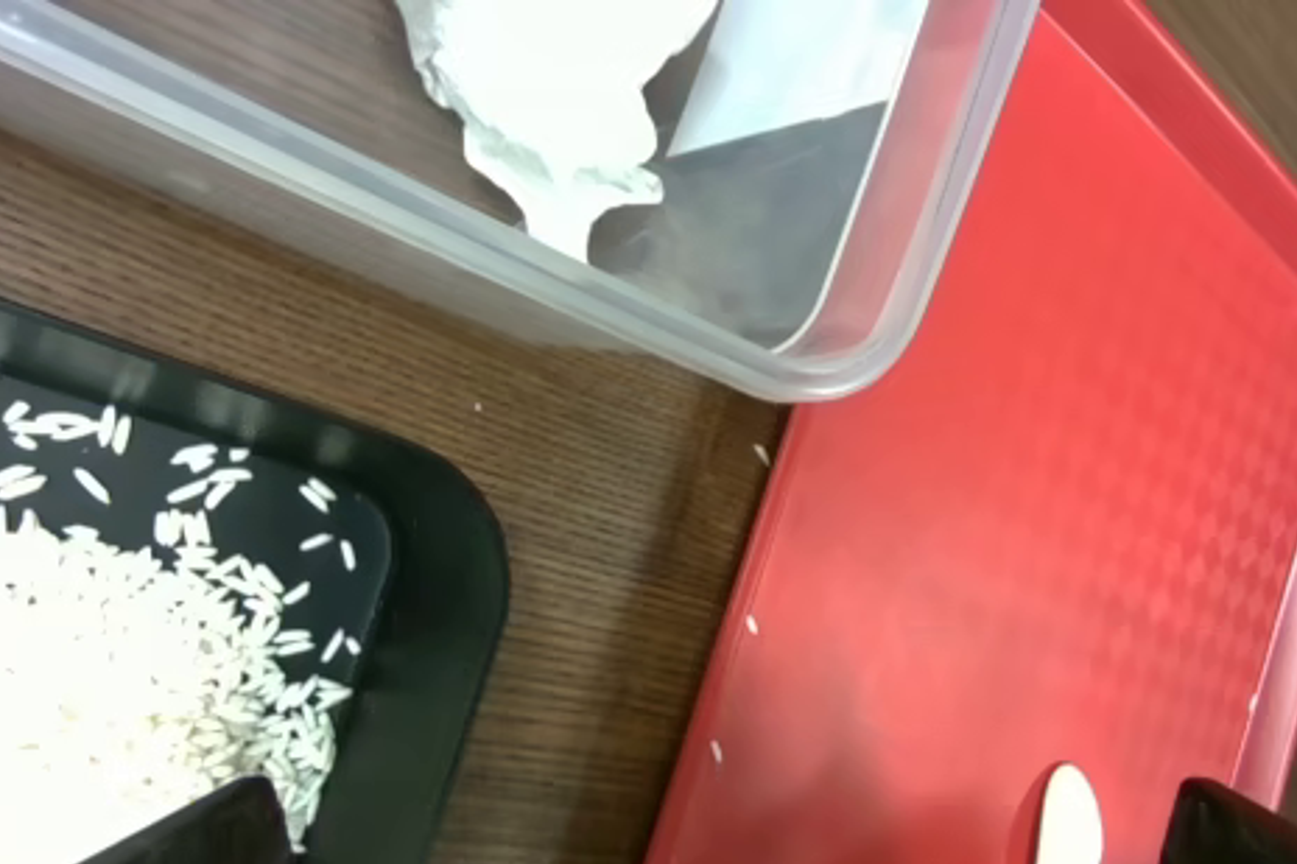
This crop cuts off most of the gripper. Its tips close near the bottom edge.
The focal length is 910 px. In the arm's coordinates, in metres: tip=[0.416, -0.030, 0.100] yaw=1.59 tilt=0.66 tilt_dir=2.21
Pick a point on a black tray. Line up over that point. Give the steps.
Black tray: at (417, 675)
Spot straight below the gripper: (506, 669)
Offset right in the image ≈ -0.008 m
Offset up in the image ≈ -0.007 m
Image right, in the arm's axes = (cos(yaw), sin(yaw)) = (cos(1.59), sin(1.59)) = (-0.019, 1.000)
Image up, in the arm's axes = (-sin(yaw), cos(yaw)) = (-1.000, -0.019)
Move = offset right × image right + offset up × image up = -0.008 × (-0.019, 1.000) + (-0.007) × (-1.000, -0.019) = (0.007, -0.008) m
Target = tip + move = (0.416, -0.030) + (0.007, -0.008) = (0.423, -0.038) m
Distance to move = √(0.007² + (-0.008)²) = 0.011 m
Lined up to begin with (within 0.02 m)? 0.011 < 0.02, so yes
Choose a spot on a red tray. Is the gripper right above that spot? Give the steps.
Red tray: at (1046, 560)
Spot straight below the gripper: (506, 669)
Offset right in the image ≈ 0.194 m
Offset up in the image ≈ -0.002 m
Image right, in the arm's axes = (cos(yaw), sin(yaw)) = (cos(1.59), sin(1.59)) = (-0.019, 1.000)
Image up, in the arm's axes = (-sin(yaw), cos(yaw)) = (-1.000, -0.019)
Move = offset right × image right + offset up × image up = 0.194 × (-0.019, 1.000) + (-0.002) × (-1.000, -0.019) = (-0.002, 0.194) m
Target = tip + move = (0.416, -0.030) + (-0.002, 0.194) = (0.414, 0.164) m
Distance to move = √((-0.002)² + 0.194²) = 0.194 m
Lined up (within 0.02 m)? 0.194 ≥ 0.02, so no
